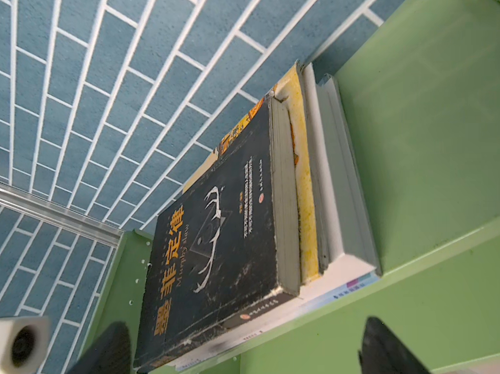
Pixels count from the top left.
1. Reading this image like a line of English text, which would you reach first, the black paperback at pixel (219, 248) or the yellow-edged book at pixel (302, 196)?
the black paperback
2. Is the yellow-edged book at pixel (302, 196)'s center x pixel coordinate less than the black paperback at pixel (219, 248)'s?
no
